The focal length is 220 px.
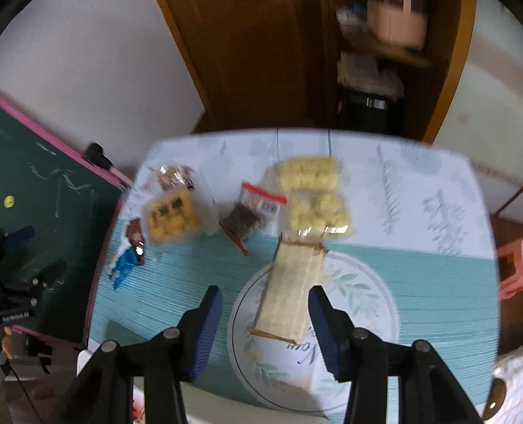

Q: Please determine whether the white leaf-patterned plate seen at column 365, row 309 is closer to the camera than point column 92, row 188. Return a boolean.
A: True
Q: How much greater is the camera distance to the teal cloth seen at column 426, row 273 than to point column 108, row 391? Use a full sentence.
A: Seen from the camera, the teal cloth seen at column 426, row 273 lies further off than point column 108, row 391 by about 17.9 cm.
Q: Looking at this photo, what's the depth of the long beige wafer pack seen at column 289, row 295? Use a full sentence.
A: The distance from the camera to the long beige wafer pack seen at column 289, row 295 is 23.0 cm.
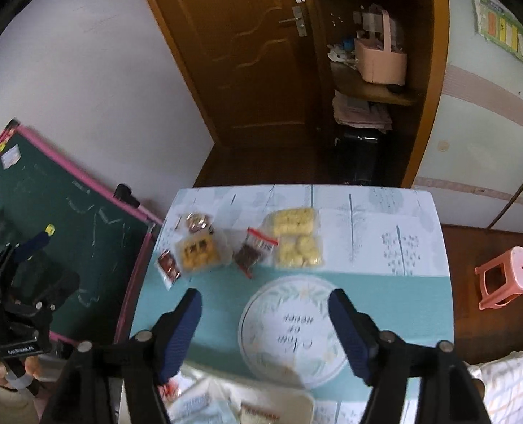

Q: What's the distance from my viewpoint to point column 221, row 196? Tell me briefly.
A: The depth of point column 221, row 196 is 54.4 cm.
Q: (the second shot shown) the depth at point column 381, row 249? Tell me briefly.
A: The depth of point column 381, row 249 is 37.1 cm.
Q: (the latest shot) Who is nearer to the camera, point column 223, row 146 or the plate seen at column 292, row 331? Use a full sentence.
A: Looking at point column 223, row 146 and the plate seen at column 292, row 331, the camera sits closer to the plate seen at column 292, row 331.
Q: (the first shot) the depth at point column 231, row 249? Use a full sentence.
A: In camera coordinates, point column 231, row 249 has a depth of 28.5 cm.
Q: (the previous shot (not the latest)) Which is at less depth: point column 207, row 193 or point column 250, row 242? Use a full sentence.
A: For point column 207, row 193 versus point column 250, row 242, closer to the camera is point column 250, row 242.
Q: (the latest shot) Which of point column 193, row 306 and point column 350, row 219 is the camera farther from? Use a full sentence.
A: Comparing point column 193, row 306 with point column 350, row 219, the object at greater depth is point column 350, row 219.
